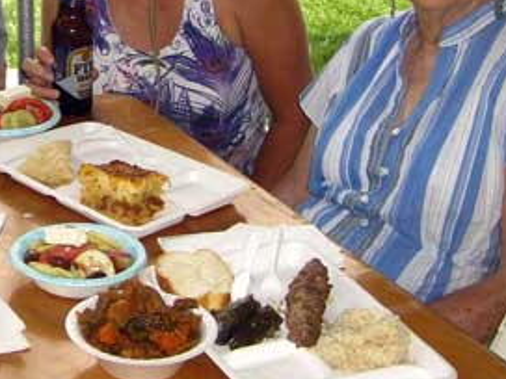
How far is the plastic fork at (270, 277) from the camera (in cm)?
174.1
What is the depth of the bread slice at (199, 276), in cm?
170.5
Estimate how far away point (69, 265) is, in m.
1.74
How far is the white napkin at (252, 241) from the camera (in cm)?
187.4
